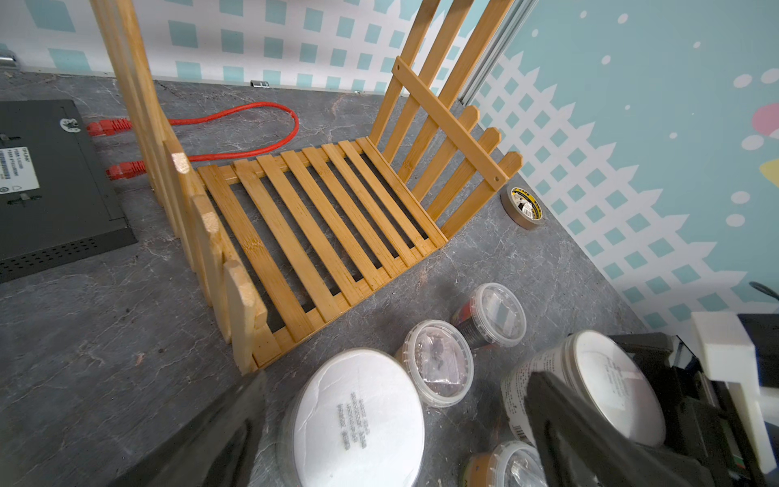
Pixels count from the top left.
(1) What's the along-axis gap between the gripper tips and the white-lidded canister at pixel (353,425)? I need it in cm. Roughly is fine. Reply in plain English.
Solution: The gripper's remaining advance to be level with the white-lidded canister at pixel (353,425) is 3 centimetres.
(2) Within 3.9 centimetres, is the end effector aimed at the white-lidded canister at pixel (353,425)? True or false?
Solution: false
